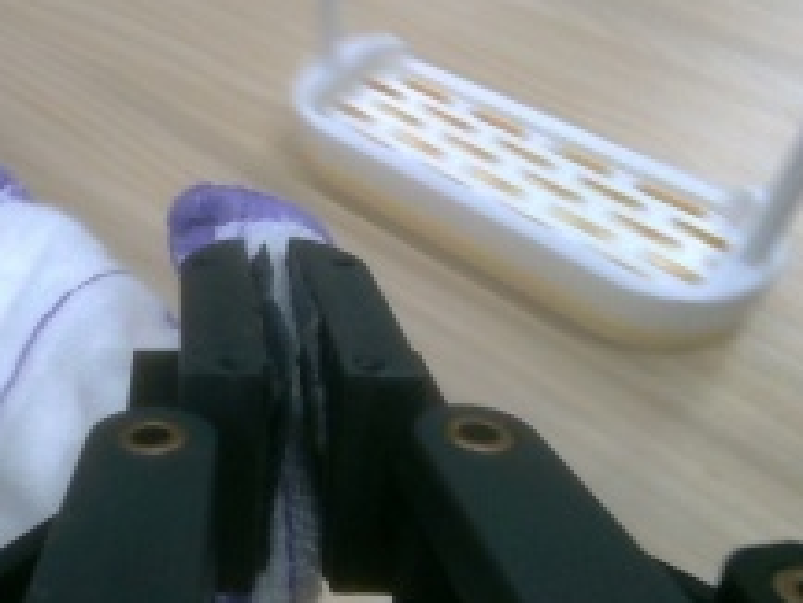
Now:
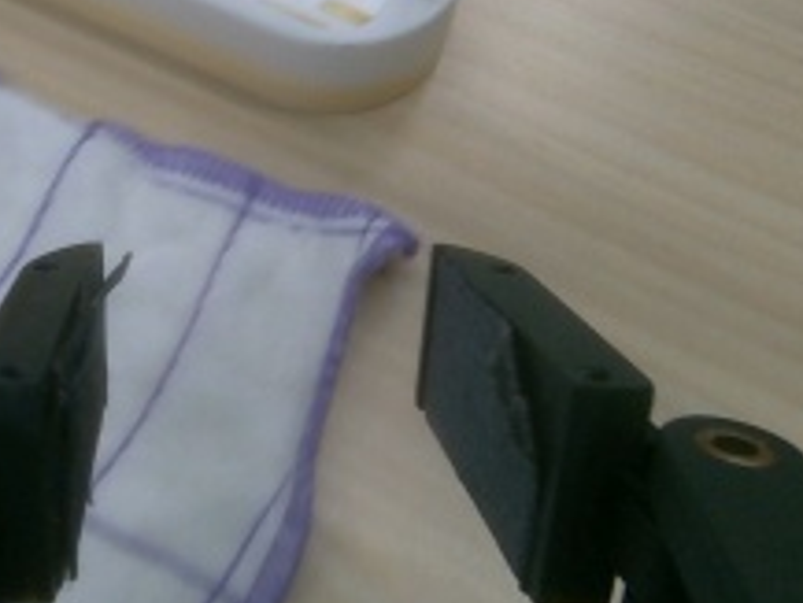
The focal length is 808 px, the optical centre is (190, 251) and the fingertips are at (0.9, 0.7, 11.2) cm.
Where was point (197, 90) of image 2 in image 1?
[523, 313]
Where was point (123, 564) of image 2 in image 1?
out of view
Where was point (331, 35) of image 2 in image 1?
[664, 291]
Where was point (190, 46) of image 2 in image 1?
[522, 278]
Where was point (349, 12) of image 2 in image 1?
[672, 267]
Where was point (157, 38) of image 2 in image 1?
[491, 267]
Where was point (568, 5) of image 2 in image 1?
out of view
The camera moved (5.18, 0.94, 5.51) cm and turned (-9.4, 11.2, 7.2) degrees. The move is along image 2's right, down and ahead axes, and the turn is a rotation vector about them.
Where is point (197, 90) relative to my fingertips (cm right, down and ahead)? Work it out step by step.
Match in image 1: (523, 313)
Lens distortion: small
With the camera's turn undone = (523, 313) rotated by (9.4, -11.2, -7.2) degrees = (348, 150)
Disparity in x = 348 - 197 = 151 px
Pixels from centre = 348 - 190 = 158 px
Depth = (focal length * move right - pixels from centre * move ahead) / disparity = (808 * 5.18 - 158 * 5.51) / 151 = (4185.44 - 870.58) / 151 = 3314.86 / 151 = 22.0 cm
Right of the camera = (x - centre x) * depth / focal length = (197 - 190) * 22.0 / 808 = 0.2 cm
Down from the camera = (y - centre y) * depth / focal length = (90 - 251) * 22.0 / 808 = -4.4 cm
From the fingertips = (right, down, depth) - fingertips = (0.2, -4.4, 22.0) - (0.9, 0.7, 11.2) = (-0.7, -5.1, 10.8) cm
Between the fingers? no
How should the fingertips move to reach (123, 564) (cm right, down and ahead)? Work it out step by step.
Match in image 1: out of view, so can't triangulate
Depth by eye ~ 15.5 cm
Right of the camera = (x - centre x) * depth / focal length = (123 - 190) * 15.5 / 808 = -1.3 cm
Down from the camera = (y - centre y) * depth / focal length = (564 - 251) * 15.5 / 808 = 6.0 cm
From the fingertips = (right, down, depth) - fingertips = (-1.3, 6.0, 15.5) - (0.9, 0.7, 11.2) = (-2.2, 5.3, 4.3) cm
Between the fingers? no
